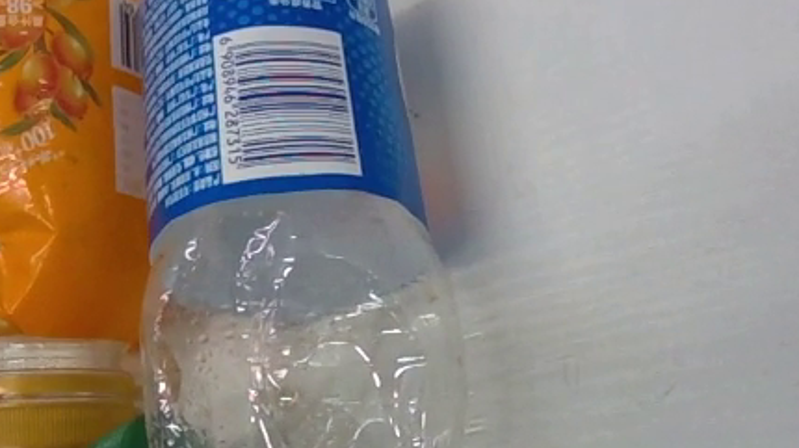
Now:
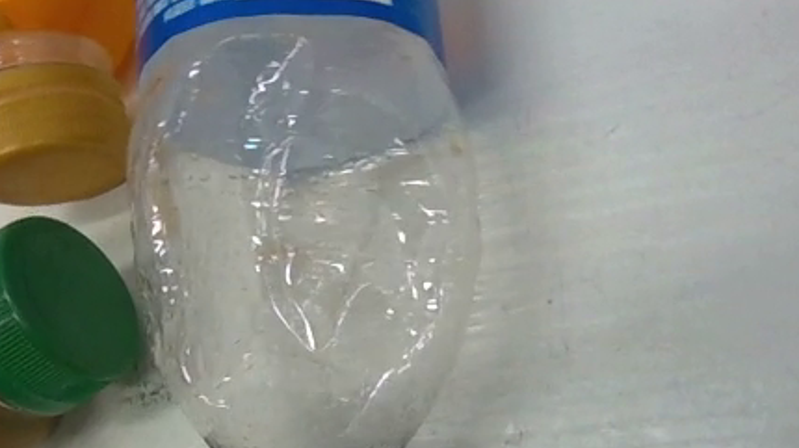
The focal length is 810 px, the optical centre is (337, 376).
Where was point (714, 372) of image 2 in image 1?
out of view
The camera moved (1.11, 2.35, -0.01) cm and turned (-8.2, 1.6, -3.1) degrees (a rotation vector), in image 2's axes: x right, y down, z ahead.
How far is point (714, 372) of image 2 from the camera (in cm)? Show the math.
In image 1: out of view, so can't triangulate
Depth ≈ 13.2 cm
